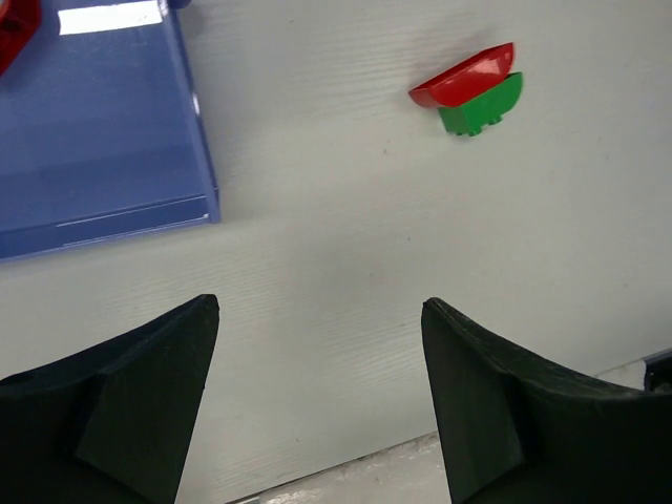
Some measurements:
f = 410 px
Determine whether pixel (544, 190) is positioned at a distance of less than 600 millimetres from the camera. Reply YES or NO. YES
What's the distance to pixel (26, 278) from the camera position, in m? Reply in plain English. Pixel (26, 278) has a depth from the camera of 0.25 metres.
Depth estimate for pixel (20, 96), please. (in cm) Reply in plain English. Along the camera's viewing axis, pixel (20, 96) is 22 centimetres out.
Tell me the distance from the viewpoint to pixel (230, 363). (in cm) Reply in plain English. Pixel (230, 363) is at a depth of 31 centimetres.
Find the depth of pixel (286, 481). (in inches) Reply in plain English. Looking through the camera, pixel (286, 481) is about 14 inches away.
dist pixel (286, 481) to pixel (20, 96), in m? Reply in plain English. Taking depth into account, pixel (286, 481) and pixel (20, 96) are 0.34 metres apart.
